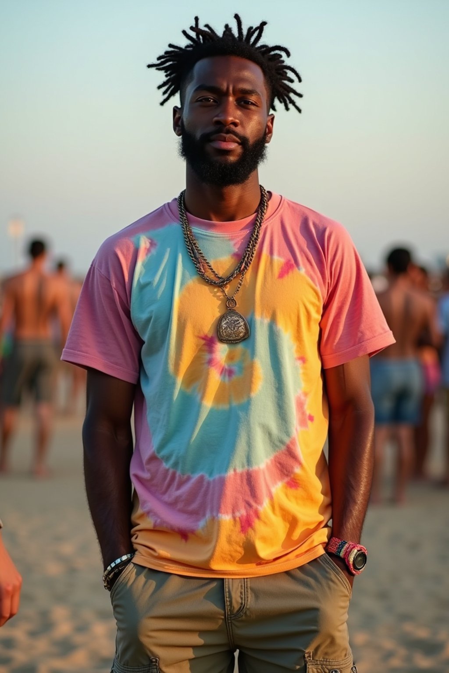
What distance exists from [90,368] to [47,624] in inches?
125

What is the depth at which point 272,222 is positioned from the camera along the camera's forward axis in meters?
2.72

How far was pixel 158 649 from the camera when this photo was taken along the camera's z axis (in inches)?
97.3

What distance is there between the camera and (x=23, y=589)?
6.05 meters

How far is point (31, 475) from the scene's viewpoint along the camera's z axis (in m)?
10.0

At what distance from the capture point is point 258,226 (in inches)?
106

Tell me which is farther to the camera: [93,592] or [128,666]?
[93,592]

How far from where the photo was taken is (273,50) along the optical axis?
2.92 metres

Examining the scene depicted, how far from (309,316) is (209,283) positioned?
1.00 ft

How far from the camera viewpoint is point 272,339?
2.54m

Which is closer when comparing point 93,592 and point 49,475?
point 93,592

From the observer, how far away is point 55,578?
6258mm

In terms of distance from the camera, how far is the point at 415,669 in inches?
184

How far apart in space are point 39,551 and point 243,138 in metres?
5.04

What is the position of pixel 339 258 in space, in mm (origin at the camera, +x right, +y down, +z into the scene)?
(334, -228, 2613)

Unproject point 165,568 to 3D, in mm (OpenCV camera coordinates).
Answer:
(-166, 652, 2514)

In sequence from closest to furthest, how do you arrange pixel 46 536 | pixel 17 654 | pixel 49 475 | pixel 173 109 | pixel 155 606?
pixel 155 606 → pixel 173 109 → pixel 17 654 → pixel 46 536 → pixel 49 475

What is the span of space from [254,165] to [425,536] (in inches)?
217

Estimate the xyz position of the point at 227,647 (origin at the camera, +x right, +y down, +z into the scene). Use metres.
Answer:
(0.01, 0.88, 2.55)

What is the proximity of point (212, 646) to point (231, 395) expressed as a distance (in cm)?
71

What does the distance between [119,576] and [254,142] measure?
133cm

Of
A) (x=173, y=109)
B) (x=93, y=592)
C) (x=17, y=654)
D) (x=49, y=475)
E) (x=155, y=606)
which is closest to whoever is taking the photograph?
(x=155, y=606)

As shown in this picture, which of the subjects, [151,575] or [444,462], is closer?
[151,575]
